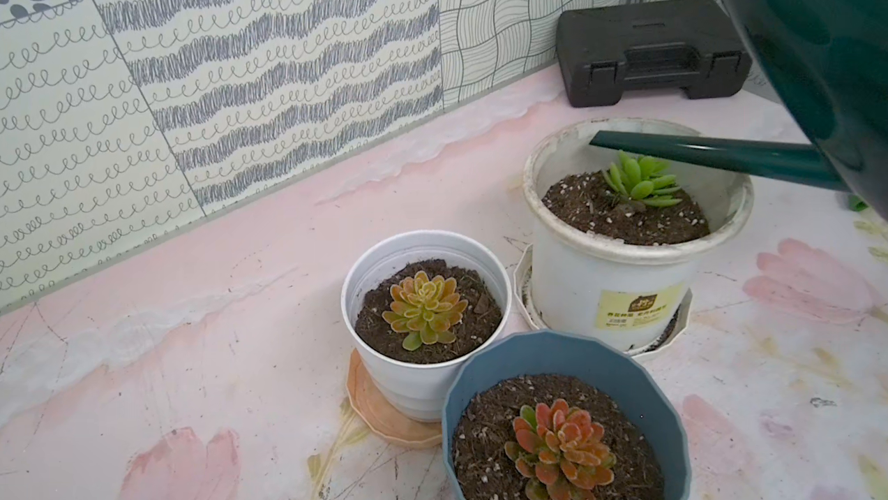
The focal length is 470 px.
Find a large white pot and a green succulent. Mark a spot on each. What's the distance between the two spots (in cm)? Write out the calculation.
Large white pot: pixel (608, 288), depth ≈ 37.1 cm
Green succulent: pixel (640, 181), depth ≈ 39.6 cm
Offset in the image plane ≈ 9.3 cm
Depth offset = 39.6 − 37.1 = 2.5 cm
Distance = √(offset in the image plane² + depth offset²) = √(9.3² + 2.5²) = 9.6 cm
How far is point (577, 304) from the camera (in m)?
0.404
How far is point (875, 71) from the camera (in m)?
0.219
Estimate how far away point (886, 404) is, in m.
0.380
